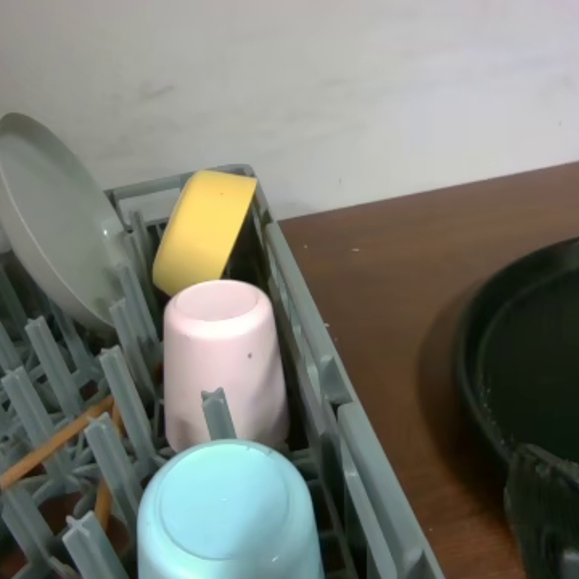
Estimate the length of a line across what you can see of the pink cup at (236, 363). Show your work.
Real size ≈ 6.1 cm
Edge pixels: (165, 368), (280, 360)
Size in pixels = sqrt((280 - 165)^2 + (368 - 360)^2) = 115 px
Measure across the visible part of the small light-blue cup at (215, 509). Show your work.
Real size ≈ 5.5 cm
Edge pixels: (140, 509), (312, 509)
Size in pixels = 312 - 140 = 172 px
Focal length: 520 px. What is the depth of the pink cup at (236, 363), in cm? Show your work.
Depth = focal length * real size / size in pixels = 520 * 6.1 / 115 = 27.6 cm
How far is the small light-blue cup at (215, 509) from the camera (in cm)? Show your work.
Depth = focal length * real size / size in pixels = 520 * 5.5 / 172 = 16.6 cm
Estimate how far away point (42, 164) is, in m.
0.433
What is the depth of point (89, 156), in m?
0.570
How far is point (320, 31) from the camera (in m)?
0.531
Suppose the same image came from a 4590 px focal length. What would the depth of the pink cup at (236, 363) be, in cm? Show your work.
Depth = focal length * real size / size in pixels = 4590 * 6.1 / 115 = 243.5 cm
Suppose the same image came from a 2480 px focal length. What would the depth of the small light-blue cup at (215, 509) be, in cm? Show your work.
Depth = focal length * real size / size in pixels = 2480 * 5.5 / 172 = 79.3 cm
